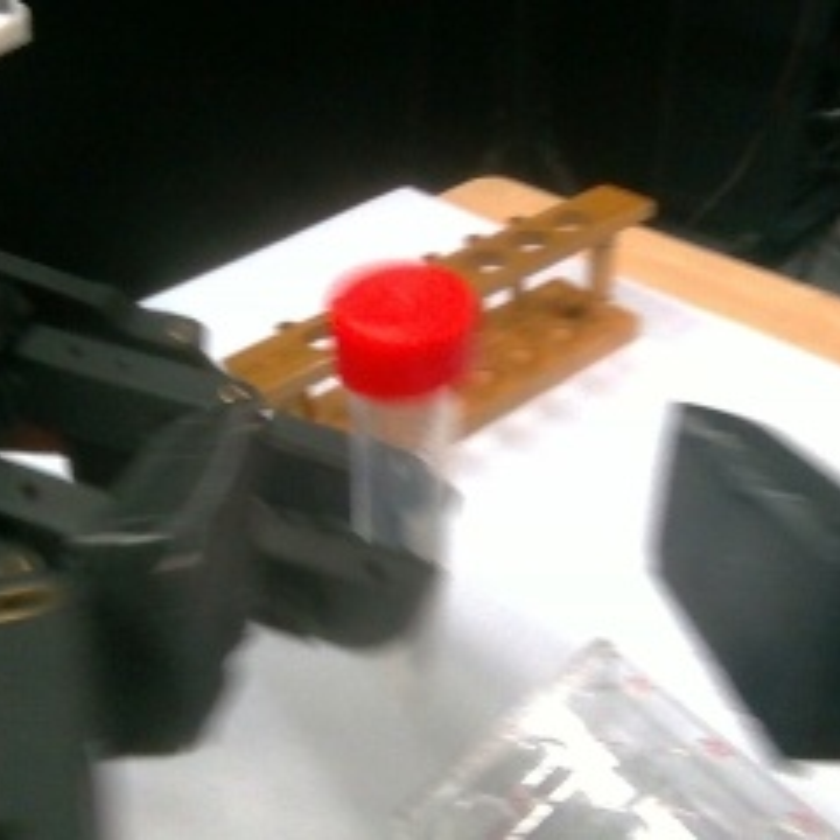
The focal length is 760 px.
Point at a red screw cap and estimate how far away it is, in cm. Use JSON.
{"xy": [418, 341], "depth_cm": 11.4}
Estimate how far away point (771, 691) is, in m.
0.07
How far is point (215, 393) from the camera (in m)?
0.16
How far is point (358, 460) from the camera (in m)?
0.13
